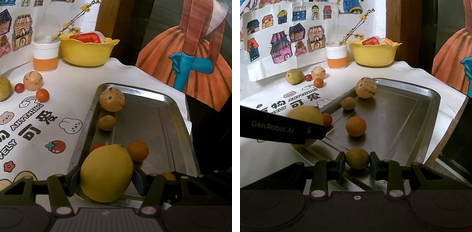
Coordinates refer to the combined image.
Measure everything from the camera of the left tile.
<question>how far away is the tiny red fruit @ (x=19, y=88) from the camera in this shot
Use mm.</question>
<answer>roughly 279 mm</answer>
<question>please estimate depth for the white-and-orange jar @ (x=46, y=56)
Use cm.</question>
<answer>roughly 34.4 cm</answer>
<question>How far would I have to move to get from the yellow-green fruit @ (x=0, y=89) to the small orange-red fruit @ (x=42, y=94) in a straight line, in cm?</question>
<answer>roughly 9.7 cm</answer>
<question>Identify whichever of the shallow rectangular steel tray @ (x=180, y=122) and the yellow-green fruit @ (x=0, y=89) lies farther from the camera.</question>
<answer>the shallow rectangular steel tray</answer>
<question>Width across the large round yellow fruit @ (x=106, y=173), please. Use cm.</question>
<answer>roughly 4.9 cm</answer>
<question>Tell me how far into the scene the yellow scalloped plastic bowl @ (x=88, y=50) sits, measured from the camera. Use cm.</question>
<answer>roughly 37.7 cm</answer>
